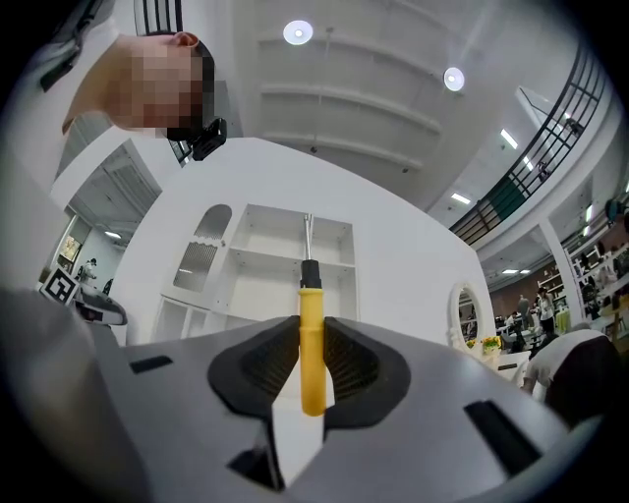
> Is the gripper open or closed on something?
The gripper is closed on a yellow handle.
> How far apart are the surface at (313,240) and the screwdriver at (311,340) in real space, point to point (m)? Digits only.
1.00
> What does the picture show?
A wide-angle view from a gripper holding a yellow-handled tool in a large white room with shelves, a balcony and people around.
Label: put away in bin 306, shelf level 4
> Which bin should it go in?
It should go in bin 306.
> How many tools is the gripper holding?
Just one.
